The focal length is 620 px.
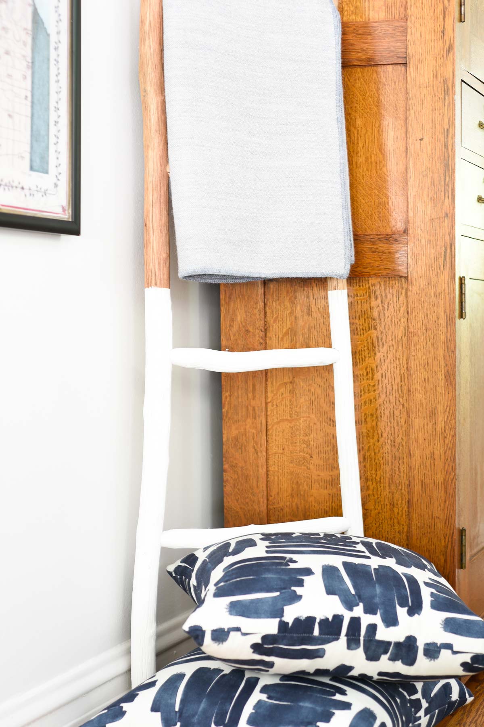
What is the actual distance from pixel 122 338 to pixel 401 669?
2.15 ft

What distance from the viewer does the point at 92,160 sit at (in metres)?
1.00

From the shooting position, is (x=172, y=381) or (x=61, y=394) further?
(x=172, y=381)

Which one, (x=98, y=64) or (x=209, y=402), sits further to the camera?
(x=209, y=402)

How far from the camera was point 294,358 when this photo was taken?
1.09 m

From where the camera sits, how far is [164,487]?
102 centimetres

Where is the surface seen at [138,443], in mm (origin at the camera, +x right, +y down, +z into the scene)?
(-184, 141, 1093)

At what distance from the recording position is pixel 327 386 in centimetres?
119

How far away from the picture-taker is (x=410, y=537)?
1.17m

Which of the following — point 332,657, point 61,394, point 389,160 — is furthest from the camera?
point 389,160

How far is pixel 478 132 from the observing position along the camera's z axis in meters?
1.31

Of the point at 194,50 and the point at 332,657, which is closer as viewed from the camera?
the point at 332,657

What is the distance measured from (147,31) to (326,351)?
61 cm

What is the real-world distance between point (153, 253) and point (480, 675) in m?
1.03

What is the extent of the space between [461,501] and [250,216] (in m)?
0.67

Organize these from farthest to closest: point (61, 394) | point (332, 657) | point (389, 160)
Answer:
point (389, 160) > point (61, 394) > point (332, 657)

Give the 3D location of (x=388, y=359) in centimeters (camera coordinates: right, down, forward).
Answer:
(28, -1, 117)

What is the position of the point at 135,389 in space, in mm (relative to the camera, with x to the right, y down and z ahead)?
(-188, 46, 1088)

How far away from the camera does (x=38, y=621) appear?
902mm

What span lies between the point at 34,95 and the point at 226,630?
77cm

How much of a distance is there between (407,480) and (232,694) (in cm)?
53

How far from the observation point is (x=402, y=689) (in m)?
0.87

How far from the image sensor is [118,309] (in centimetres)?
105
